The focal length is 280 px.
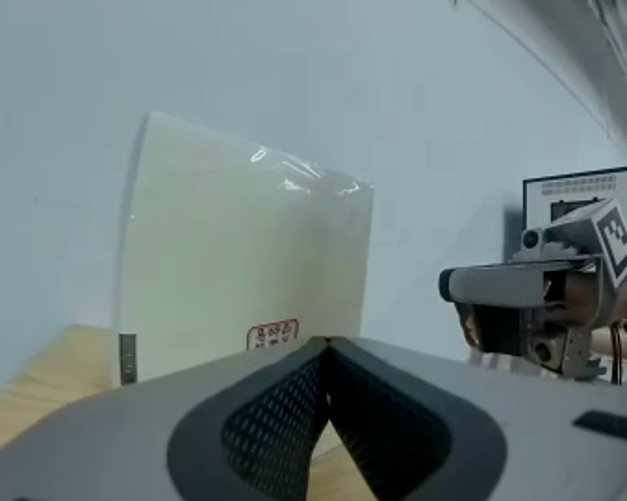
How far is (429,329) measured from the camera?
2.816ft

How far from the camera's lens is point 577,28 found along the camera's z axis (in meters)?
1.406

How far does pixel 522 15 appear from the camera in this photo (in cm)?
108.7

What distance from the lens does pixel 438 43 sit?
2.645 ft

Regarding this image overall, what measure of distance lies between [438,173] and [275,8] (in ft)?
2.342

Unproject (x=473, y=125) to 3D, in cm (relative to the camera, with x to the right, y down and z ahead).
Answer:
(61.3, -46.3, 89.0)

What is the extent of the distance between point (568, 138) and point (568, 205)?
1101 mm

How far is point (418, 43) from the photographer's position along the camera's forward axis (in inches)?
30.27

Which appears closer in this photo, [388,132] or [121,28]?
[121,28]

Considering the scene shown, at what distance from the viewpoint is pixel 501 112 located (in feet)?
3.161

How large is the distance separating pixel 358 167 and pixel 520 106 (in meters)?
1.034

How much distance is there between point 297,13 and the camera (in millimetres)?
616

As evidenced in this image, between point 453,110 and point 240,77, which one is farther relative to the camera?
point 453,110

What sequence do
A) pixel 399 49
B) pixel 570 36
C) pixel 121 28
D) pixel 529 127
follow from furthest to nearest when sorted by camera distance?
1. pixel 570 36
2. pixel 529 127
3. pixel 399 49
4. pixel 121 28

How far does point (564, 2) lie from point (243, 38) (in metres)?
2.861

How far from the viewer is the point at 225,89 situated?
1.926 feet

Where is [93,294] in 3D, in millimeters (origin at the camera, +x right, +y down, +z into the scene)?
(-467, 108, 529)

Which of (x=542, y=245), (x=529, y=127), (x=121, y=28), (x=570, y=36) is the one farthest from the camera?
(x=570, y=36)

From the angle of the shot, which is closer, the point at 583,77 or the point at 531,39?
the point at 531,39

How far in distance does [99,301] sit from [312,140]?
2.044 ft

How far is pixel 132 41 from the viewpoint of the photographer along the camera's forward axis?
0.486 metres

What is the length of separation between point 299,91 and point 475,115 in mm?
724

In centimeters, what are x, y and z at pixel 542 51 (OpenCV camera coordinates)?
(148.7, -123.9, 116.9)
